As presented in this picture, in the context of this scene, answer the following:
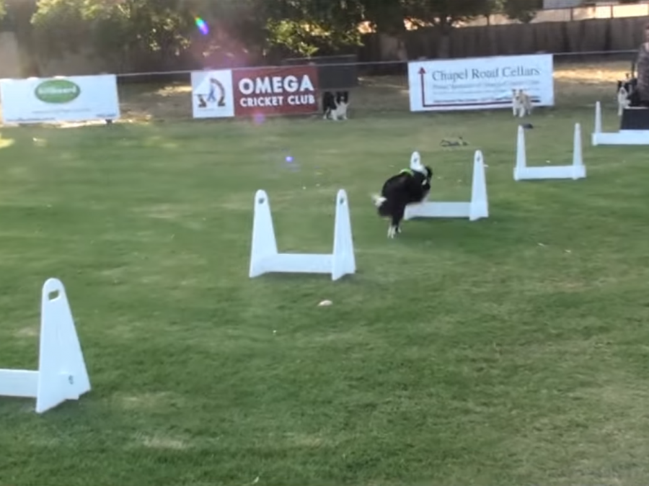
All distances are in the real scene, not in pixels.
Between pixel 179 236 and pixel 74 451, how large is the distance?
5.33m

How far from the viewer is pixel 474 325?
6.34 meters

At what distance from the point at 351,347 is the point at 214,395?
1.05 metres

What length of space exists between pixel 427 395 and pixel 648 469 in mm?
1298

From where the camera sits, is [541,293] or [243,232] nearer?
[541,293]

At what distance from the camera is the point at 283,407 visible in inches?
199

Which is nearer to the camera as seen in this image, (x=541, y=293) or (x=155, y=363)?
(x=155, y=363)

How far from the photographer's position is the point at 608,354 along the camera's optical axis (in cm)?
567

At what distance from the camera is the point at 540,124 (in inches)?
807

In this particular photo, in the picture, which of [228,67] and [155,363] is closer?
[155,363]

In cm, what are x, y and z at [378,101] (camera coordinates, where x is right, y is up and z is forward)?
(157, 415, 2816)

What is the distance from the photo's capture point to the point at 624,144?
15492 mm

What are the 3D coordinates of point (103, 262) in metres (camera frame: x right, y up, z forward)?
(-1.99, -0.18, 8.70)

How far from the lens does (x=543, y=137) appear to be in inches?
699

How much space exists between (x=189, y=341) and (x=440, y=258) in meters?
2.79

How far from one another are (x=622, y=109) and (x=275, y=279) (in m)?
10.7

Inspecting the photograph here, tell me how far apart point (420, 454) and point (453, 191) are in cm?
785

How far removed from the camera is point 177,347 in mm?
6137

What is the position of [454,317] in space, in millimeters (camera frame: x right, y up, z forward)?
(882, -508, 6516)

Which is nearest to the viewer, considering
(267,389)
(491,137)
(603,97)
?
(267,389)

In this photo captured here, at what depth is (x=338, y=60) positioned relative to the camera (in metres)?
28.6

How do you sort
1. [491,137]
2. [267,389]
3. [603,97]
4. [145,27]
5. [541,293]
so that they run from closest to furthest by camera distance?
[267,389], [541,293], [491,137], [603,97], [145,27]

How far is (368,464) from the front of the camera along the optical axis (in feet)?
14.2
